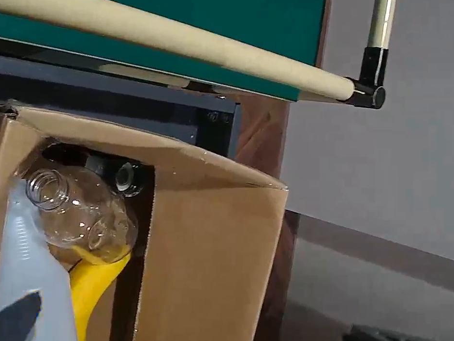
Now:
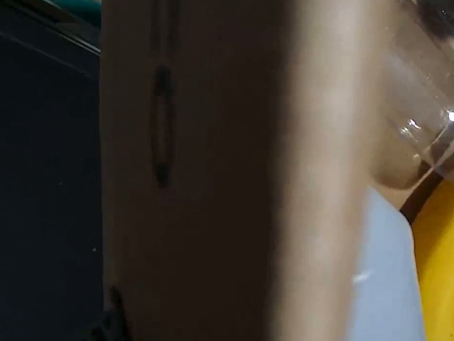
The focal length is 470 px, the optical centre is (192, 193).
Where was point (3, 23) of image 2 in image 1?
[25, 69]
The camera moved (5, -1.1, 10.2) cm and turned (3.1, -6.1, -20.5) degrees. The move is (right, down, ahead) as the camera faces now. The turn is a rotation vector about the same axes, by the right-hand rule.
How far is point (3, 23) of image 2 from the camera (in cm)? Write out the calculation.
Same point in image 1: (25, 69)
Lens distortion: too large to triangulate
Depth ≈ 23.3 cm
